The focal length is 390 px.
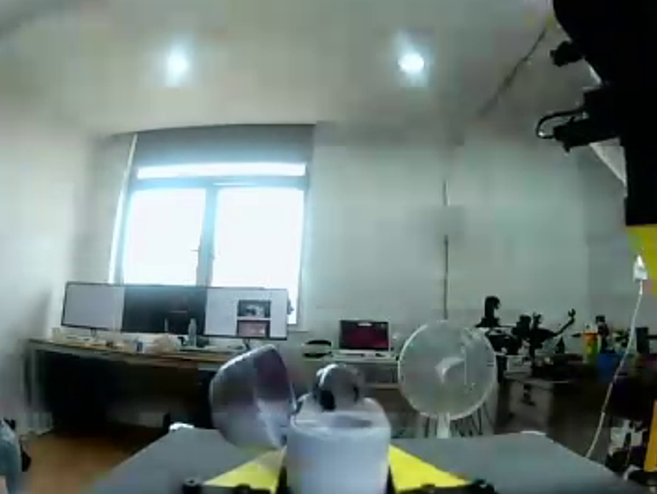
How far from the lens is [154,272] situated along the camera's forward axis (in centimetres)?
300.2

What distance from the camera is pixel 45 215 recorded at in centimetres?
237.0

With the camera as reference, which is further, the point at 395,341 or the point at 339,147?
the point at 339,147

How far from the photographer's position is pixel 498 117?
9.321 feet

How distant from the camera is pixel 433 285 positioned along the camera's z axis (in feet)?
9.297

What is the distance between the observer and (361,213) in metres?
2.978

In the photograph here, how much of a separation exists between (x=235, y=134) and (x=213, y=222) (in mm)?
778

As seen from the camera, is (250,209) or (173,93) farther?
(250,209)

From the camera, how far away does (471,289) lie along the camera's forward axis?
9.234 ft

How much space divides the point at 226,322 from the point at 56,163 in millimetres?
1892

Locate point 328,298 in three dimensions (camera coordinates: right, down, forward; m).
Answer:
(0.000, 0.379, 2.841)

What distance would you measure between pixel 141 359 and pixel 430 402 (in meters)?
1.650

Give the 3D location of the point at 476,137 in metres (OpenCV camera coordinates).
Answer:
(1.245, -0.963, 3.076)

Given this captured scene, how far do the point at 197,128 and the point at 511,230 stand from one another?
275.8 centimetres

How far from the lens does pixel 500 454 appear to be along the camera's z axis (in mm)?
504

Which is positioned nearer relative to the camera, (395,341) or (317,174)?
(395,341)

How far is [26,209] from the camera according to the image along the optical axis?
2.164m
